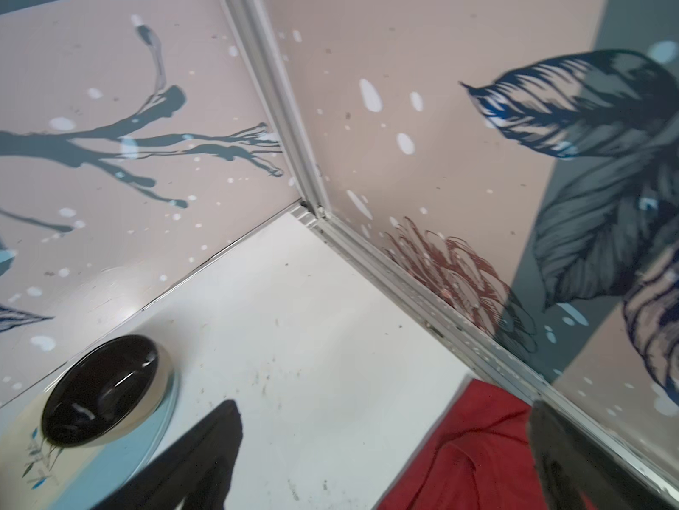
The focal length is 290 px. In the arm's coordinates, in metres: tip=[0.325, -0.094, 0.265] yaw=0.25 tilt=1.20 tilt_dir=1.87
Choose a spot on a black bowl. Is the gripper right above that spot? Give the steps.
Black bowl: at (103, 386)
Spot straight below the gripper: (413, 490)
Error right in the image ≈ -0.373 m
Error up in the image ≈ 0.090 m
Image right, in the arm's axes = (cos(yaw), sin(yaw)) = (cos(0.25), sin(0.25)) = (0.969, 0.247)
Image up, in the arm's axes = (-sin(yaw), cos(yaw)) = (-0.247, 0.969)
Move = error right × image right + error up × image up = -0.373 × (0.969, 0.247) + 0.090 × (-0.247, 0.969) = (-0.384, -0.005) m
Target = tip + move = (0.325, -0.094) + (-0.384, -0.005) = (-0.059, -0.099) m
Distance to move = √((-0.384)² + (-0.005)²) = 0.384 m
Lined up (within 0.02 m)? 0.384 ≥ 0.02, so no
